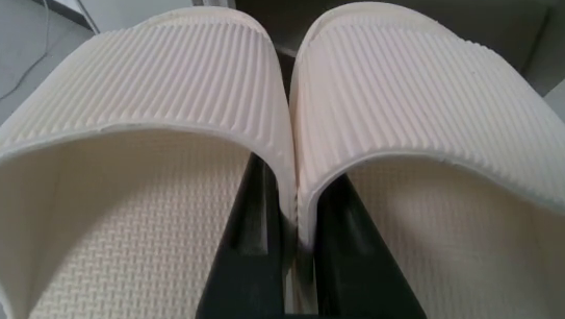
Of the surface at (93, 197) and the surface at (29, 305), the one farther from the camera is the surface at (93, 197).
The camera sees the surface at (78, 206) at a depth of 12.9 centimetres.
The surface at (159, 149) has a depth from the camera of 14.4 centimetres.
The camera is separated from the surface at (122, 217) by 13.0 centimetres.
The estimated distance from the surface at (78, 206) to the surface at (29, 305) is 3.7 centimetres.
